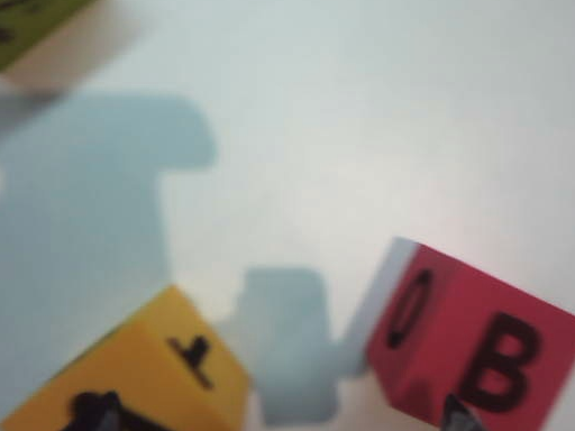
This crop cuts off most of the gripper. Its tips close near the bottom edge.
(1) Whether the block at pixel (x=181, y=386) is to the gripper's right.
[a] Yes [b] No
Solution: b
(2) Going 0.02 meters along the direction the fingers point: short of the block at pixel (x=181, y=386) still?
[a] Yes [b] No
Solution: a
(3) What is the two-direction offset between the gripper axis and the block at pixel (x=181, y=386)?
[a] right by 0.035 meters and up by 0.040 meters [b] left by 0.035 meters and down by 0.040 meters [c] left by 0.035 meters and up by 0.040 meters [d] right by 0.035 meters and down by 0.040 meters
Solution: b
